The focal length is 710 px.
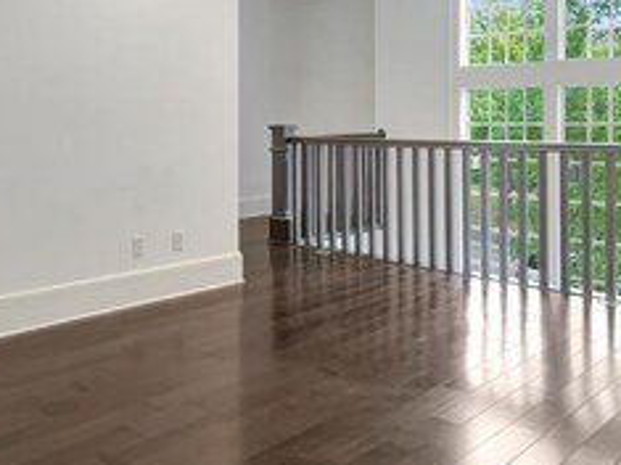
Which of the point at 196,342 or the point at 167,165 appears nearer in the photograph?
the point at 196,342

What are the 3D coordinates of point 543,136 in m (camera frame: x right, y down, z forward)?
(2.08, -0.93, 6.77)

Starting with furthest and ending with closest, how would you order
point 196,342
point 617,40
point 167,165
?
point 617,40, point 167,165, point 196,342

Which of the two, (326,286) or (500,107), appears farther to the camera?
(500,107)

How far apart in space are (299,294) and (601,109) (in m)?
3.40

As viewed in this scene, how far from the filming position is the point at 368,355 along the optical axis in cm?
360

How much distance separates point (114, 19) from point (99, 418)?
238 centimetres

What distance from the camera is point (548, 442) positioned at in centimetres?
275

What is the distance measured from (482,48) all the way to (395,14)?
1013 millimetres

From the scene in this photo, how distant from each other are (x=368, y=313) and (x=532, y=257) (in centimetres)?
315

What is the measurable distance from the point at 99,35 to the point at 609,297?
3.46 metres

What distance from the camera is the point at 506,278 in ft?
16.9

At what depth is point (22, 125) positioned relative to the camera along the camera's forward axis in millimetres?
3660

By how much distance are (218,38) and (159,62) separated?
0.55 meters

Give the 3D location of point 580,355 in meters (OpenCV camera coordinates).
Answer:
(1.25, 0.55, 3.71)

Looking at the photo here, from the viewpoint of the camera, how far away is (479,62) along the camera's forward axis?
23.0 ft

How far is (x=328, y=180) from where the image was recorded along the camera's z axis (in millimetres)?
6091

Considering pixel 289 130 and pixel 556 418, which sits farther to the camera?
pixel 289 130

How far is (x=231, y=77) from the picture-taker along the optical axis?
486 centimetres

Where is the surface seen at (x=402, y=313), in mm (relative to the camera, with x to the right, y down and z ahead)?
(504, 435, 4342)

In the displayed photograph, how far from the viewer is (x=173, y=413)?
2859 mm

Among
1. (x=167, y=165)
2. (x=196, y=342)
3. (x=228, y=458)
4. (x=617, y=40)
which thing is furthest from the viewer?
(x=617, y=40)

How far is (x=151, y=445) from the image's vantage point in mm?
2590
